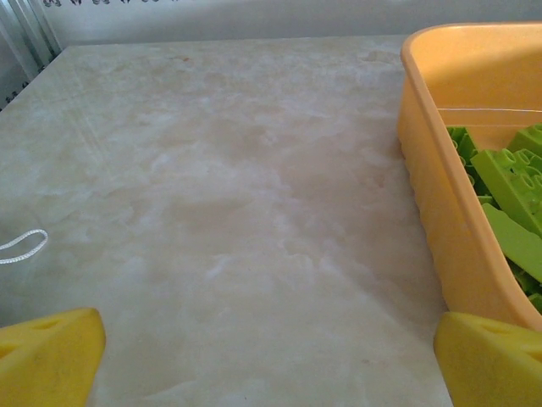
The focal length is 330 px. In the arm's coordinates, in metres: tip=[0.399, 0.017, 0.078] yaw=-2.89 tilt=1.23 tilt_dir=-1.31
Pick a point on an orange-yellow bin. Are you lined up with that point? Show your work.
Orange-yellow bin: pixel (432, 196)
Where the gripper would land if lowered straight down: (270, 394)
Gap right in the image ≈ 0.083 m
Gap up in the image ≈ 0.080 m
Image right, in the arm's axes = (cos(yaw), sin(yaw)) = (cos(-2.89), sin(-2.89)) = (-0.969, -0.249)
Image up, in the arm's axes = (-sin(yaw), cos(yaw)) = (0.249, -0.969)
Move = gap right * image right + gap up * image up = 0.083 * (-0.969, -0.249) + 0.080 * (0.249, -0.969) = (-0.061, -0.098) m
Goal = tip + move = (0.399, 0.017) + (-0.061, -0.098) = (0.338, -0.081) m
Length of the move = sqrt((-0.061)^2 + (-0.098)^2) = 0.115 m
Lined up (within 0.02 m)? 0.115 >= 0.02, so no
